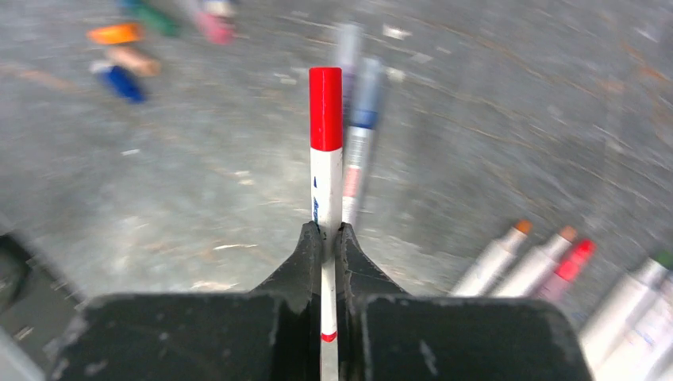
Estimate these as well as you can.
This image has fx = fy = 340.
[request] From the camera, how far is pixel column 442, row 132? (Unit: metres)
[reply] Close to 0.208 metres.
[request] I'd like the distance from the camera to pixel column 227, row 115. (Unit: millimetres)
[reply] It's roughly 248 millimetres from the lens.
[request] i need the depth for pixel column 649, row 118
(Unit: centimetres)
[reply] 17.8 centimetres, roughly.
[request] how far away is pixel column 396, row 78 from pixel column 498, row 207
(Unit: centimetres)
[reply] Estimated: 10.0 centimetres.
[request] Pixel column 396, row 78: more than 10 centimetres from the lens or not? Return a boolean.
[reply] true
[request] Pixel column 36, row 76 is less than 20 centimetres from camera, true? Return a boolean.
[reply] false
